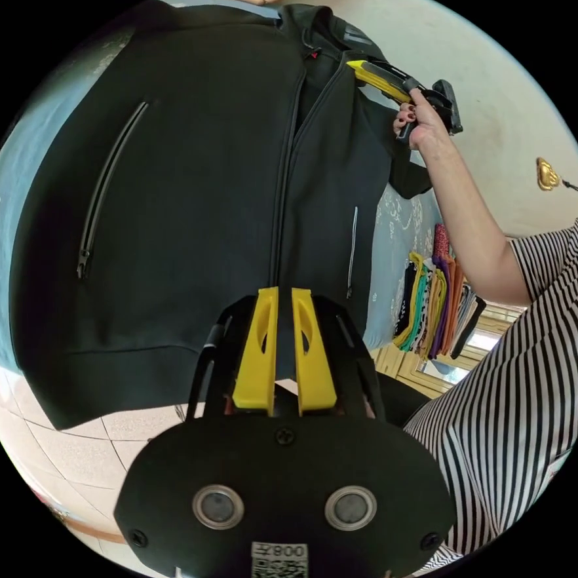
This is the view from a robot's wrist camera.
Find the depth of pixel [417, 265]. Tell me briefly.
Answer:
Approximately 57.5 cm.
Depth ordering question: pixel [250, 374] in front of pixel [180, 316] relative to the camera?
Answer:
Yes.
In the actual world, pixel [390, 352] is how far from pixel [417, 265]? Tell me briefly.
Answer:
My estimate is 122.3 cm.
How far is pixel [430, 302] from me, looking through this camera? Tell me briefly.
Answer:
It's about 52.6 cm away.
Quick one: pixel [430, 388] or pixel [360, 193], which is farther out from the camera? Tell me briefly.
Answer:
Pixel [430, 388] is the more distant one.
